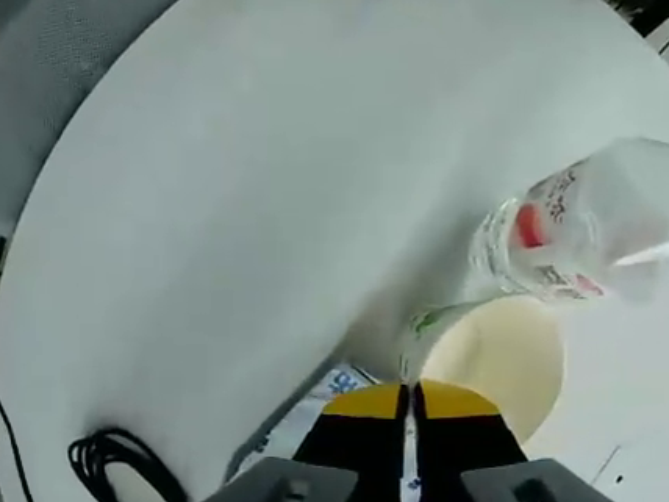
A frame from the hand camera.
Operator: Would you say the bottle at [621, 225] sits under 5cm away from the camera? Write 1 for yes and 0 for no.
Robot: 0
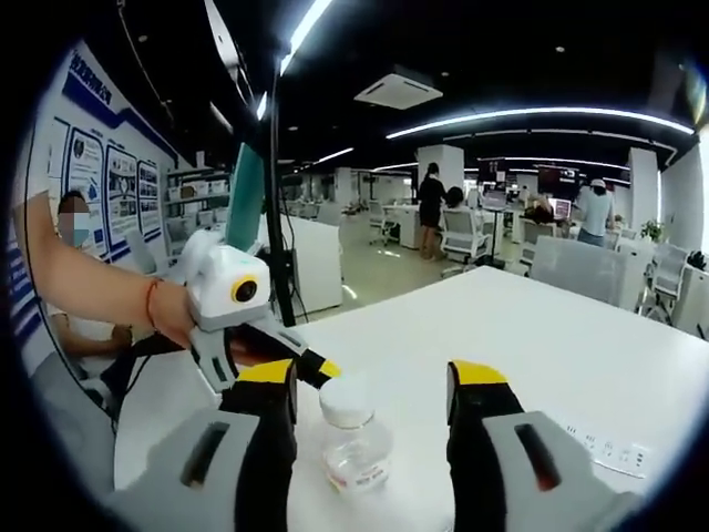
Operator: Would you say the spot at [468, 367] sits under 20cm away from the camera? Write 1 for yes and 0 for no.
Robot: 1
